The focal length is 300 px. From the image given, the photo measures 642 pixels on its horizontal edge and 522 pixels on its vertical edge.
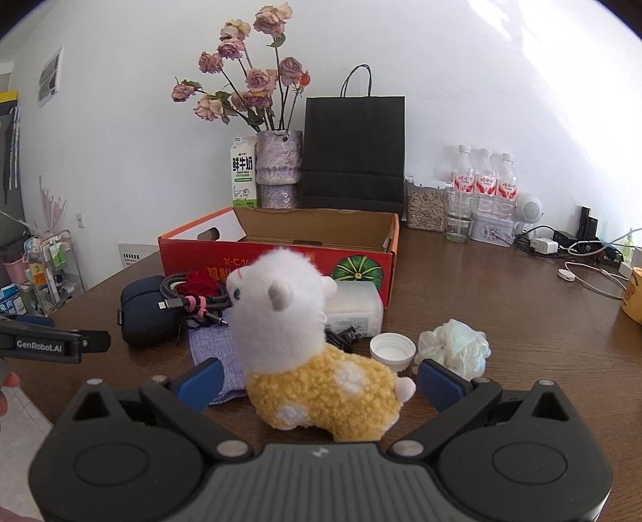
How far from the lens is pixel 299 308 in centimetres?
15.3

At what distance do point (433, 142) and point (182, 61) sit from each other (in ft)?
3.02

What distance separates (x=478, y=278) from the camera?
1.439 feet

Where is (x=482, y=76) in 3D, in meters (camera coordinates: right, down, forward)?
(0.433, -0.575, 0.563)

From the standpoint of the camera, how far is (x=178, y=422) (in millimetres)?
62

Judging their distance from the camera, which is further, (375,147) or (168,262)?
(375,147)

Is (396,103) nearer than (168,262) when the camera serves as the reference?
No

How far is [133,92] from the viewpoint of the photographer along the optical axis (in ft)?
2.80

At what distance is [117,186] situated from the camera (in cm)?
106.8

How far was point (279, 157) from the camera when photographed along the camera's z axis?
2.353ft

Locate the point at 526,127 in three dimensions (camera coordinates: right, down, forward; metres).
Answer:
(0.560, -0.446, 0.582)

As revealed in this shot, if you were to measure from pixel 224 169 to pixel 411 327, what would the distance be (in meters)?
0.84

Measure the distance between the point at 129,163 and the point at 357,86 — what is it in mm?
976

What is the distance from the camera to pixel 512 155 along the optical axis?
630 mm

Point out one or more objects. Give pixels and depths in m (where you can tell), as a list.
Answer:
- white-and-yellow alpaca plush (305, 353): 0.170 m
- pale mesh ball (454, 347)
- white cap (393, 349): 0.260 m
- open red cardboard box (294, 234): 0.588 m

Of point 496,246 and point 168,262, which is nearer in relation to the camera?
point 168,262

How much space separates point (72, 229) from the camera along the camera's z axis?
1302 millimetres

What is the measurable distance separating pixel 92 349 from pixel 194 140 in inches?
36.93
